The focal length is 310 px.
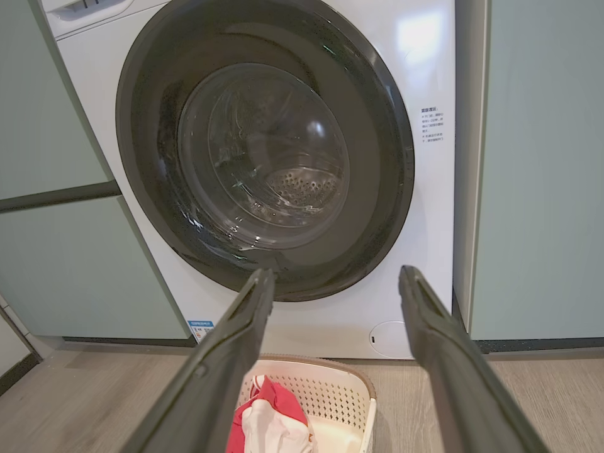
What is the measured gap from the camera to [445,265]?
20.29 inches

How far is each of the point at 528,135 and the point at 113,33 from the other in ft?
2.07

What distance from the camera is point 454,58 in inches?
14.76

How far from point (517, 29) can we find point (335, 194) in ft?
1.10

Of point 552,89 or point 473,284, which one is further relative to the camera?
point 473,284

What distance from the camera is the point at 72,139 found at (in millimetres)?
588

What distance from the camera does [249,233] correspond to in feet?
2.01

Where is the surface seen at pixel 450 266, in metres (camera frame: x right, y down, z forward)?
(0.260, 0.071, 0.514)

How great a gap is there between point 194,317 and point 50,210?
383 mm

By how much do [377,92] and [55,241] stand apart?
0.77 meters

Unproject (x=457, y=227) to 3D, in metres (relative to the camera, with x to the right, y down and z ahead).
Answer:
(0.276, 0.002, 0.518)

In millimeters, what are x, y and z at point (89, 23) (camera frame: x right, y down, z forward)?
(-322, -309, 482)

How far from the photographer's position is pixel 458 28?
0.37m

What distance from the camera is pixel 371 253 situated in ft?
1.61

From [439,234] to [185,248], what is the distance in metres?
0.46

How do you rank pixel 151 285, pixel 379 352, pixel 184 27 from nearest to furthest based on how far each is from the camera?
pixel 184 27 → pixel 379 352 → pixel 151 285

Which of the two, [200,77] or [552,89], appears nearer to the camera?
[552,89]

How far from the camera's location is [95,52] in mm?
501

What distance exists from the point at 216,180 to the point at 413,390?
1.878ft

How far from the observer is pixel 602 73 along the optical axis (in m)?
0.34

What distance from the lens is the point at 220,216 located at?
60.7cm

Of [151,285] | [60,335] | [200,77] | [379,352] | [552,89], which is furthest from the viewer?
[60,335]

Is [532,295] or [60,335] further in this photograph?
[60,335]
